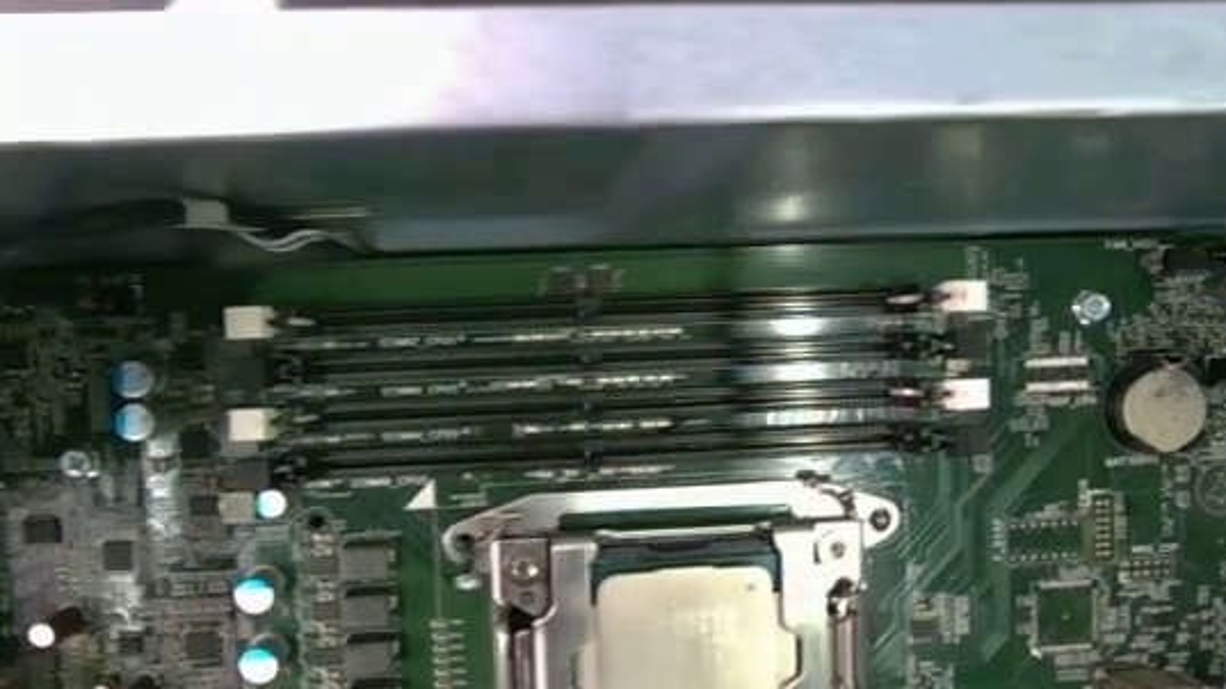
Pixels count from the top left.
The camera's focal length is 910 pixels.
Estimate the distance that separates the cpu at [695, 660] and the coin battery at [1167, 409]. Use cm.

roughly 12.3 centimeters

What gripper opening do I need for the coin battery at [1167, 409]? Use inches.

0.9 inches or so.

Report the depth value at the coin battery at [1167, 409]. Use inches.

Close to 8.1 inches.

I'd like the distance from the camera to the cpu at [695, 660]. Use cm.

The depth is 19.8 centimeters.

